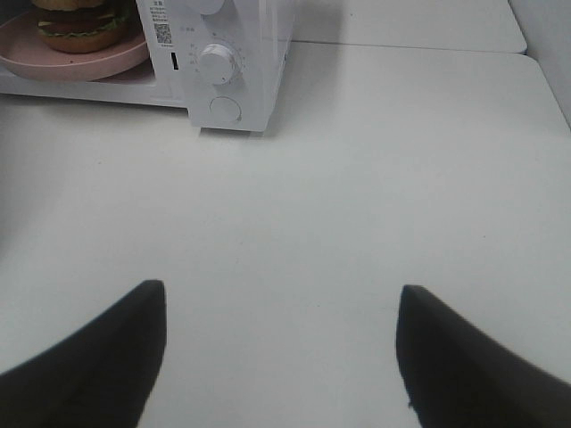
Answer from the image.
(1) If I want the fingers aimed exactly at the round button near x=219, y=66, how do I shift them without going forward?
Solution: 5.8 cm to the left, then 3.7 cm up.
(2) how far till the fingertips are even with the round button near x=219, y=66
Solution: Approximately 35.2 cm.
